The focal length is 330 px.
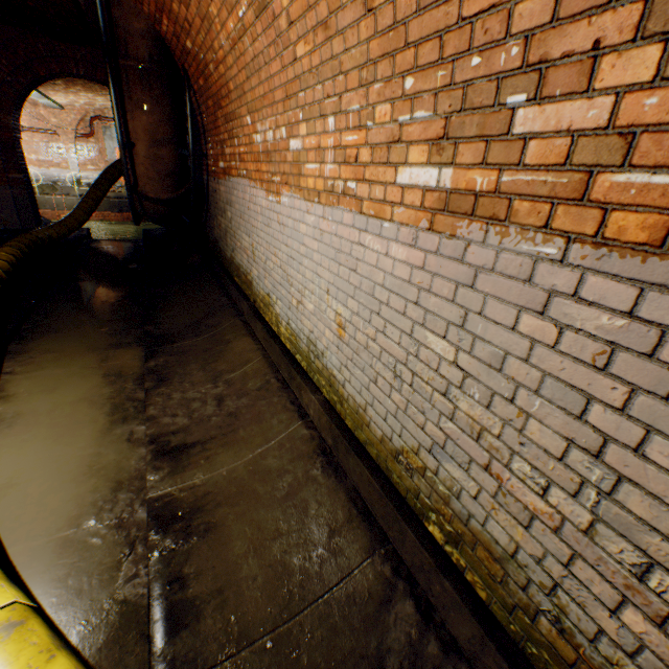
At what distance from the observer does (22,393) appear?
12.2ft

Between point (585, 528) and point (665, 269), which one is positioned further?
point (585, 528)

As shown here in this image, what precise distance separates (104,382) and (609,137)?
4857mm

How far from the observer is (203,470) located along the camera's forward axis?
2.81m

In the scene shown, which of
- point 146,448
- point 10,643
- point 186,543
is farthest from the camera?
point 146,448

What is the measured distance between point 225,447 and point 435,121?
2.87m

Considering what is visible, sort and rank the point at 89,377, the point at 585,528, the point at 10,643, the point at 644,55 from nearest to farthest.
the point at 644,55, the point at 585,528, the point at 10,643, the point at 89,377

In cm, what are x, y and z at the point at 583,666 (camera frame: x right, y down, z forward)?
(89, 119, 120)

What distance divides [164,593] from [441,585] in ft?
5.31

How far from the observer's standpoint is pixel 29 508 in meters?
2.54

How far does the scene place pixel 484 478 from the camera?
58.7 inches

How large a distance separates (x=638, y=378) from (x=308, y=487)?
212 cm

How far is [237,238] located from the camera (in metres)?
5.26

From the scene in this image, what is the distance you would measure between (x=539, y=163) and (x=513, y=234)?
23 centimetres

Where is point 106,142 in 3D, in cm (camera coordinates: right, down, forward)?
(-1366, -1147, 2000)

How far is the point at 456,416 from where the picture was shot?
5.24 feet

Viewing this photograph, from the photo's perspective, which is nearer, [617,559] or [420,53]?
[617,559]

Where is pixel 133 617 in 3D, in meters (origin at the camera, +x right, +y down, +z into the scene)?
(-1.20, 1.69, 2.00)

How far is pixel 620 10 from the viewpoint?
0.84 m

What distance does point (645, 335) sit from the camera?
0.92 metres

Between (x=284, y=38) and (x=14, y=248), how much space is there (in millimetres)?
7130

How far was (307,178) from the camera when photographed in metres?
2.67

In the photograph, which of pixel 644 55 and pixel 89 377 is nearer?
pixel 644 55
